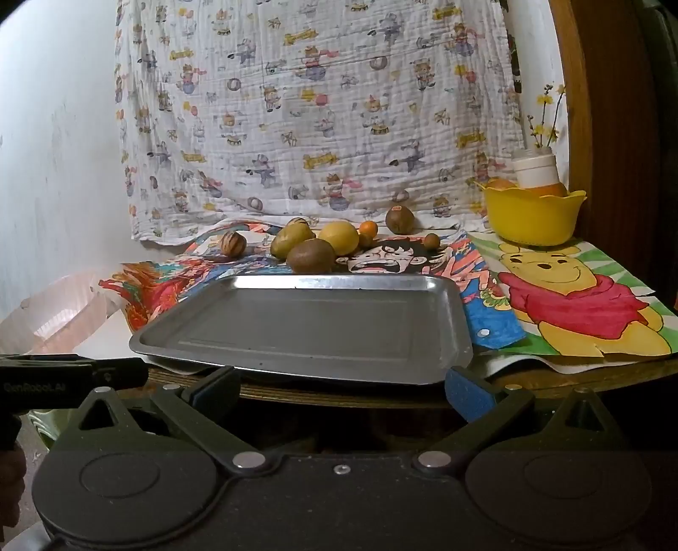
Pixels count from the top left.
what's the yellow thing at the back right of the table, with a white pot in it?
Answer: a yellow bowl
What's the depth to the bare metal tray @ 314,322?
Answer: 310 millimetres
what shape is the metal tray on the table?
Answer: the tray is a rectangle with rounded corners.
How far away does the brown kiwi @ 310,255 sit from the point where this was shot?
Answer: 419 millimetres
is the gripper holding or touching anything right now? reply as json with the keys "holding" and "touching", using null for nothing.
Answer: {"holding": null, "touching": null}
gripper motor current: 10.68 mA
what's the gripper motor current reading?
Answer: the gripper motor current is 10.68 mA.
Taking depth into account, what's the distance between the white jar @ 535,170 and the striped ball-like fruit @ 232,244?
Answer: 529 millimetres
